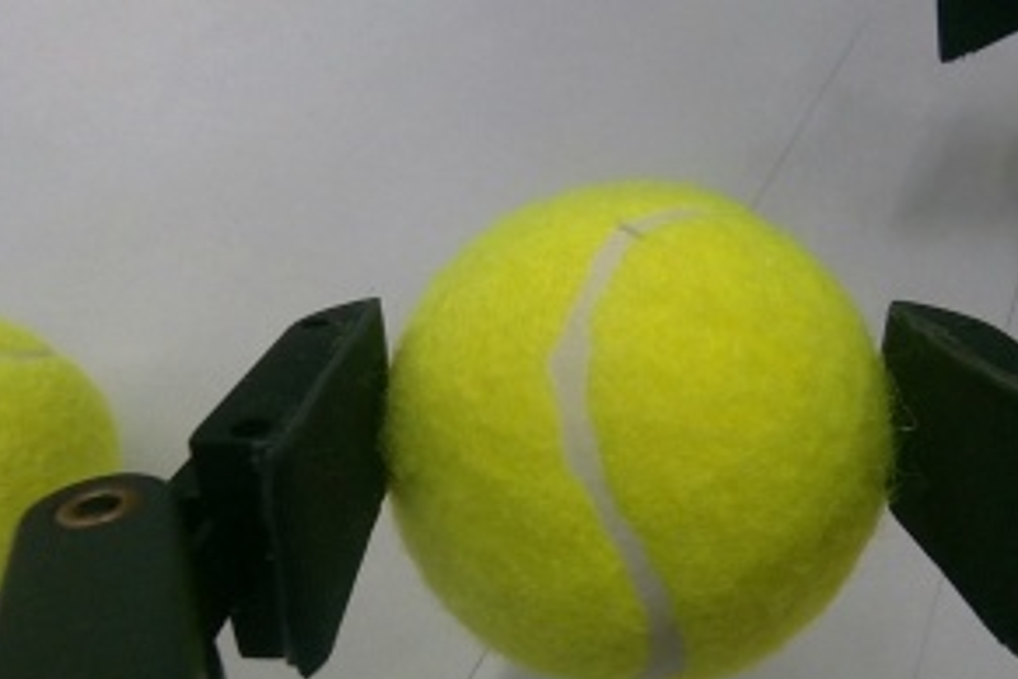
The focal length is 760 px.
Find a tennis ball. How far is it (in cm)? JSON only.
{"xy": [638, 435], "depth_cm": 8.6}
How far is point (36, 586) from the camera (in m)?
0.062
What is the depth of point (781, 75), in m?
0.316
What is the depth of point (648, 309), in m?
0.088
